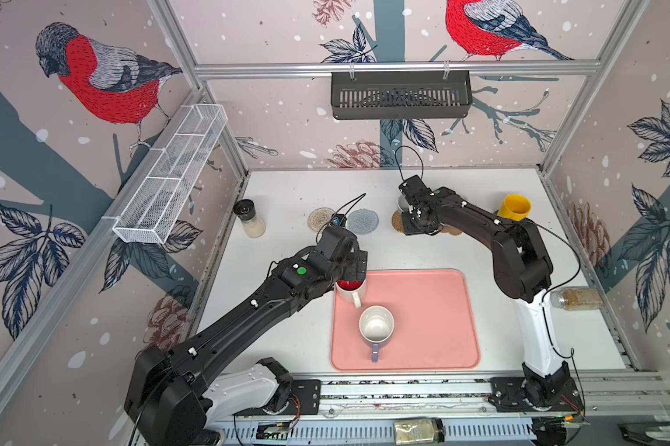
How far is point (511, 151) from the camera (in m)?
1.222
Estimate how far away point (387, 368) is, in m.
0.790
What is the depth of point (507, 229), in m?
0.599
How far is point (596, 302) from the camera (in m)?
0.845
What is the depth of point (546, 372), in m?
0.634
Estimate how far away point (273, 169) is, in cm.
126.2
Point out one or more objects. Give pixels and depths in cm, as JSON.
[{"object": "black-lid spice jar", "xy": [244, 209], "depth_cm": 97.4}, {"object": "black hanging basket", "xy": [399, 96], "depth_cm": 107.3}, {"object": "white wire mesh basket", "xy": [204, 123], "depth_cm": 93.8}, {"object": "white mug purple handle", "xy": [376, 324], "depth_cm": 84.6}, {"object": "clear jar with grains", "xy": [581, 298], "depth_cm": 85.0}]
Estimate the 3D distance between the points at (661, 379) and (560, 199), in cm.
60.1
